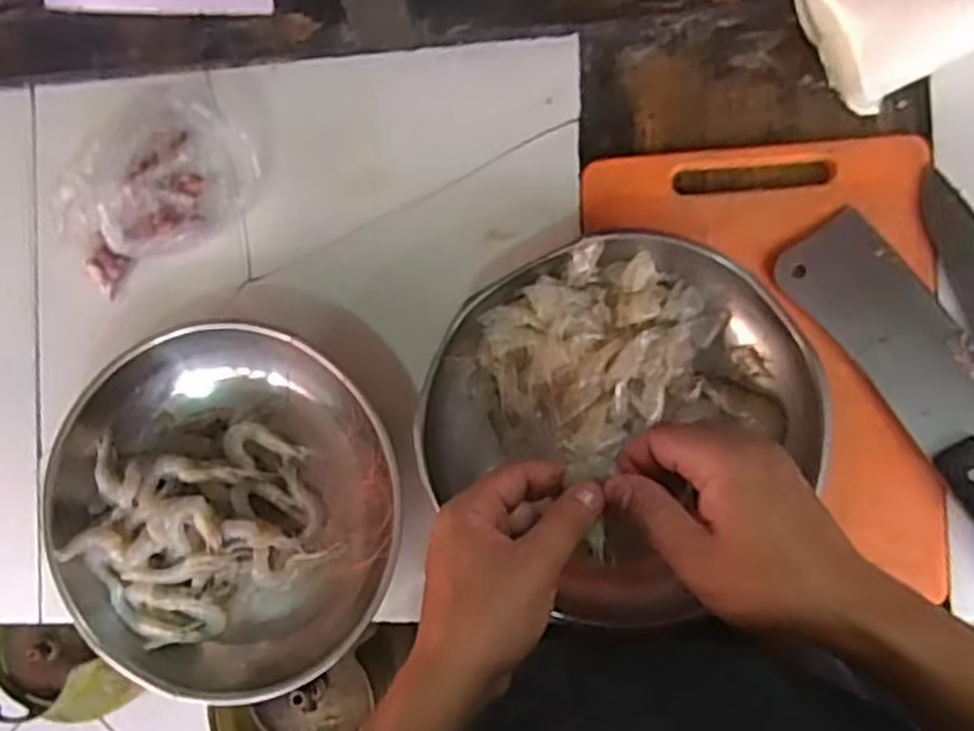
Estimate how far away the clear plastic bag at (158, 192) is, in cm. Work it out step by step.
Edges: (64, 235), (234, 121)
Physical size ≈ 14.3 cm
Size in the image = √((234 − 64)² + (235 − 121)²) = 205 px
Focal length ≈ 810 px
Depth = focal length × physical size ÷ size in the image = 810 × 14.3 ÷ 205 = 56.5 cm
